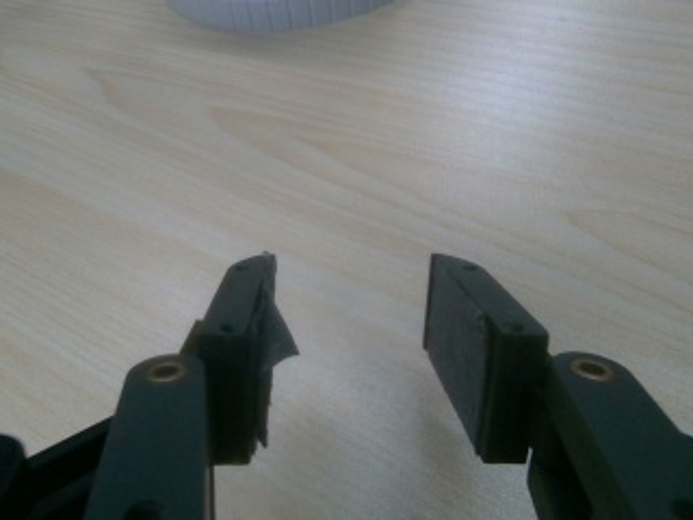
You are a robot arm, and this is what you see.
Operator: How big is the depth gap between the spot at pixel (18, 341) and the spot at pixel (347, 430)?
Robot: 2.0cm.
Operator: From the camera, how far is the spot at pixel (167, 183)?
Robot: 18.1cm.
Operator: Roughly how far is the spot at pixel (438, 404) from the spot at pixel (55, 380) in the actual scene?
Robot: 11.5cm.
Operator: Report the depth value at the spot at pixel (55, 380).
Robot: 13.8cm.
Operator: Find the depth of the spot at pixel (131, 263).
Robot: 16.1cm.
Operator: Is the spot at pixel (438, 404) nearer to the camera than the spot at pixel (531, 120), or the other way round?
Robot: The spot at pixel (438, 404).
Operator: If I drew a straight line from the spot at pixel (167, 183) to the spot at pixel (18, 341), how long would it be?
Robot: 7.7cm.
